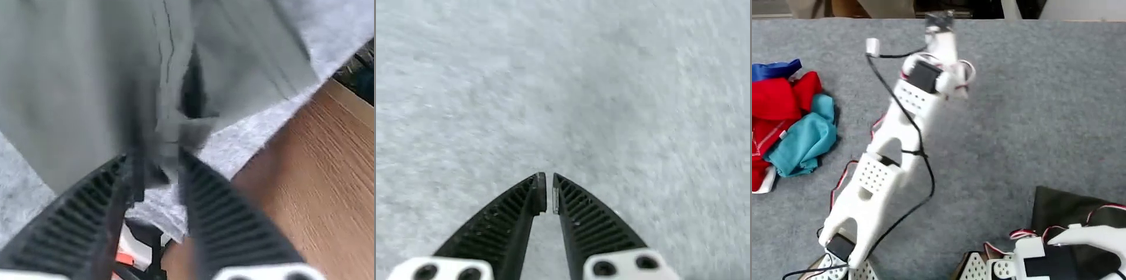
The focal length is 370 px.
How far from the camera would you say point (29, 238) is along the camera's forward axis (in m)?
0.09

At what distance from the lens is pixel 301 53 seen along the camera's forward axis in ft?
0.63

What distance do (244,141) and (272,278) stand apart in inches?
6.62

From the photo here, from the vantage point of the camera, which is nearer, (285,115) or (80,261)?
(80,261)

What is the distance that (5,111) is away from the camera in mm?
212

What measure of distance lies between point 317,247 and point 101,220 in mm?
257

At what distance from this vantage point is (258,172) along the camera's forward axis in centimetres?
43.6

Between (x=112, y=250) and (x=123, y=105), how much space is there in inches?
4.22

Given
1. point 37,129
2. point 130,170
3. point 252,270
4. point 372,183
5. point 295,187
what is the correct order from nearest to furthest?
point 252,270
point 130,170
point 37,129
point 372,183
point 295,187

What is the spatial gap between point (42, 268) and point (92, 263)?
0.036 ft

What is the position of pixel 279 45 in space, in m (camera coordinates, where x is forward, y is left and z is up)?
(0.191, -0.047, 0.049)

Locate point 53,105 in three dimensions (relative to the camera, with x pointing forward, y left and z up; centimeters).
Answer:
(20.9, 7.7, 1.9)

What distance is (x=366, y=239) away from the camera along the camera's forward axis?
0.916ft

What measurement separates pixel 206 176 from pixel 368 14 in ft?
0.53

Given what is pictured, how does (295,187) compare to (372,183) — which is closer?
(372,183)

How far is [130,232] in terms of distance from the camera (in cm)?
27.6

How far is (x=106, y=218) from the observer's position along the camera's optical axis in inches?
3.95

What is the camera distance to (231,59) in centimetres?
19.9

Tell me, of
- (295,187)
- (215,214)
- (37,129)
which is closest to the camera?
(215,214)

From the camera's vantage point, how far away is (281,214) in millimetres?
366

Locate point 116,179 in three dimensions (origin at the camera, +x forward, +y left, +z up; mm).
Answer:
(116, 22, -12)

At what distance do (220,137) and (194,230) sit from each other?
0.489 ft

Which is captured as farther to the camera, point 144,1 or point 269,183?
point 269,183
